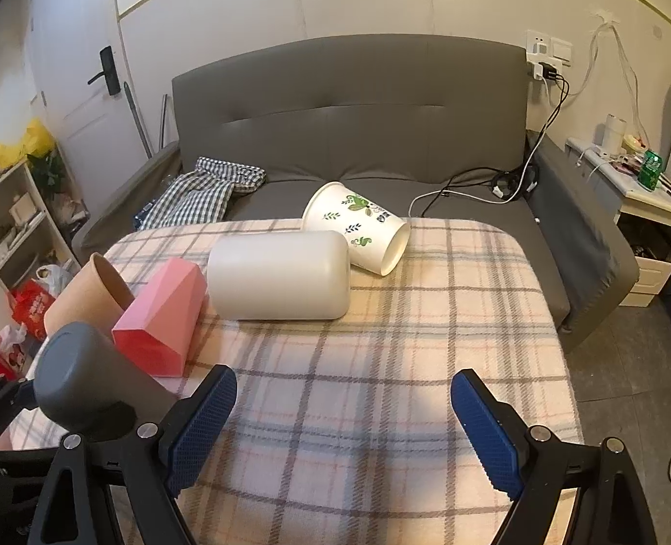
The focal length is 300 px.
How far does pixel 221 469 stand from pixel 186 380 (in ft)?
0.274

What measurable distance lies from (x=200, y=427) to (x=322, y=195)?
0.224m

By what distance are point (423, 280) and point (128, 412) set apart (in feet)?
0.828

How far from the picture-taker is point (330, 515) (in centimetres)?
13.2

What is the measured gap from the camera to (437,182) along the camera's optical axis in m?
0.827

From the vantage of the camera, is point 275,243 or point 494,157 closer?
point 275,243

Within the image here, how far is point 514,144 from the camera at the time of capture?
2.289 ft

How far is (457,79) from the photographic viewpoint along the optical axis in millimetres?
643

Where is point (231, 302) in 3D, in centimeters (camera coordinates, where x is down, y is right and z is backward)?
(2.2, -7.9, -21.7)

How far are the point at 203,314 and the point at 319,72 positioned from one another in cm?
76.7

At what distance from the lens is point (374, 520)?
0.127 m

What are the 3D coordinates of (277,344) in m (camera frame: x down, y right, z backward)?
(0.057, -0.047, -0.232)

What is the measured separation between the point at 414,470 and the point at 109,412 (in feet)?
0.588

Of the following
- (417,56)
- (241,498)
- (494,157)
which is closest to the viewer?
(241,498)

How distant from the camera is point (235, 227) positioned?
0.371 meters

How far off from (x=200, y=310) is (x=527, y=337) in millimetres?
296

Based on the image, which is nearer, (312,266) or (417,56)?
(312,266)

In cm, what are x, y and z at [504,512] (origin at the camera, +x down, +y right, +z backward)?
(14.3, 10.1, -11.3)

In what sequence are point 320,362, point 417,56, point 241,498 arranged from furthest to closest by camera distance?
point 417,56
point 320,362
point 241,498

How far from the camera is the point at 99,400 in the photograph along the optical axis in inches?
4.29

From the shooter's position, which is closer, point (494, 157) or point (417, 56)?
point (417, 56)

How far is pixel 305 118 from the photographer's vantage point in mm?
807

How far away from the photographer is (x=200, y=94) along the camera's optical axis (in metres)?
0.814
